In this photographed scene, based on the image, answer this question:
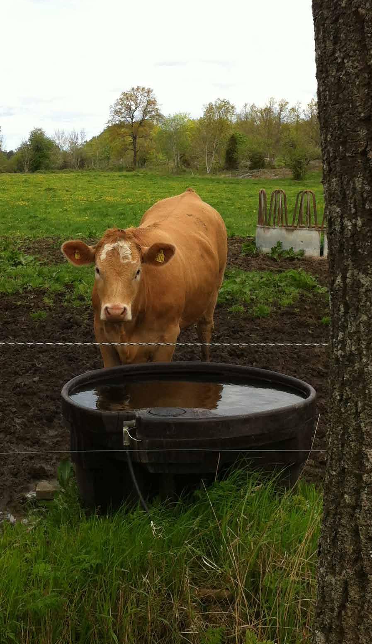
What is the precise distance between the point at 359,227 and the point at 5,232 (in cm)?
1499

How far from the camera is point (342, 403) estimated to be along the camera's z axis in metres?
1.89

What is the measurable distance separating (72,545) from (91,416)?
22.2 inches

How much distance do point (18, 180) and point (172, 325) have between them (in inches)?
1386

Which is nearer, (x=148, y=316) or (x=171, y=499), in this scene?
(x=171, y=499)

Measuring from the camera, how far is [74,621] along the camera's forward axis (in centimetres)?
256

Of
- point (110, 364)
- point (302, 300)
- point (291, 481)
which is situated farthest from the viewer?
point (302, 300)

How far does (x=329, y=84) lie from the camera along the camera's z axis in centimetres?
182

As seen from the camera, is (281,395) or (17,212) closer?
(281,395)

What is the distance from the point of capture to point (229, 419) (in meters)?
3.07

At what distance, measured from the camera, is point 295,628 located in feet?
8.29

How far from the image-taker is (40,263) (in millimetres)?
11507

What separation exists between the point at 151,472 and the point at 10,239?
12024 millimetres

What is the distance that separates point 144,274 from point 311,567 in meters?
3.05

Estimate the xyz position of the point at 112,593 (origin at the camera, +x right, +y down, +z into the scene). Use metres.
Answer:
(-0.28, 1.03, 2.65)

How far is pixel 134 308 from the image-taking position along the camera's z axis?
5.16 metres

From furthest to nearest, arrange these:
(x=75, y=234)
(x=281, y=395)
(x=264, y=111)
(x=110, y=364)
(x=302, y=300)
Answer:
(x=264, y=111)
(x=75, y=234)
(x=302, y=300)
(x=110, y=364)
(x=281, y=395)

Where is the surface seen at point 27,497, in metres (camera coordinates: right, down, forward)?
(-0.94, 1.04, 4.13)

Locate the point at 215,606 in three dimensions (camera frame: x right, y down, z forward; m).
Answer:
(0.11, 1.08, 2.64)

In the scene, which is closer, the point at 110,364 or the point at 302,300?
the point at 110,364

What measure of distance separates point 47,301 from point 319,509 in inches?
254

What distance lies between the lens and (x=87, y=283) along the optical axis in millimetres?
9904

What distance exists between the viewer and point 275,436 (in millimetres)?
3229
